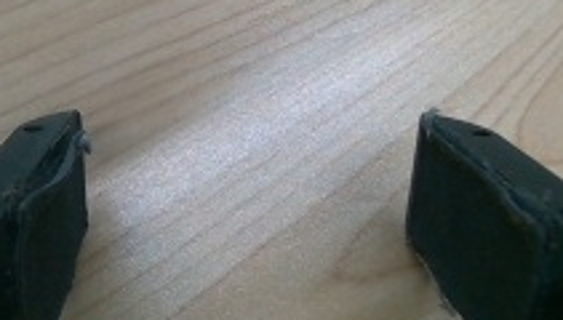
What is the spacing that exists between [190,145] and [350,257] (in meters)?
0.037

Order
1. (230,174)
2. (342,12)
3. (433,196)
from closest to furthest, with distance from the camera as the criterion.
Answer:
(433,196) < (230,174) < (342,12)

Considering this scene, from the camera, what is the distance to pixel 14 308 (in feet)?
0.211

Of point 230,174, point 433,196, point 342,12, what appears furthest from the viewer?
point 342,12

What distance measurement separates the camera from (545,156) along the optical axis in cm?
12.3

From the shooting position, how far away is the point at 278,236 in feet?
0.353

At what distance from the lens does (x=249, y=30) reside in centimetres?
12.8

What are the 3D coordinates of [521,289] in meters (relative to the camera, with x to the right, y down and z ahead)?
(0.027, 0.015, 0.072)

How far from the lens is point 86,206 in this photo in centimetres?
10.2

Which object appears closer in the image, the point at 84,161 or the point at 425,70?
the point at 84,161

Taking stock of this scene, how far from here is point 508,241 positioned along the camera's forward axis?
0.244 feet

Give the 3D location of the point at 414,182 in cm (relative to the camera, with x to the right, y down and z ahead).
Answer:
(2.0, 0.3, 9.6)

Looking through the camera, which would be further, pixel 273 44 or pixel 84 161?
pixel 273 44

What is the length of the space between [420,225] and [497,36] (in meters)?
0.057

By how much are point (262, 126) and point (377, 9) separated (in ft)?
0.138

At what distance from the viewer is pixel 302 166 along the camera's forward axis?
11.5 cm

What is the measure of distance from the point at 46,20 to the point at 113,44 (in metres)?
0.017

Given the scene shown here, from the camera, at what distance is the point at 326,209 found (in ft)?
0.365

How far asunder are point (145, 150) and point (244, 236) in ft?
0.084

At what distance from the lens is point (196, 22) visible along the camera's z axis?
0.127 meters

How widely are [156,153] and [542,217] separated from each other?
68 millimetres

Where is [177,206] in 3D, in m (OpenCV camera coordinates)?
(-0.020, 0.009, 0.107)

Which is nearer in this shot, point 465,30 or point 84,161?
point 84,161
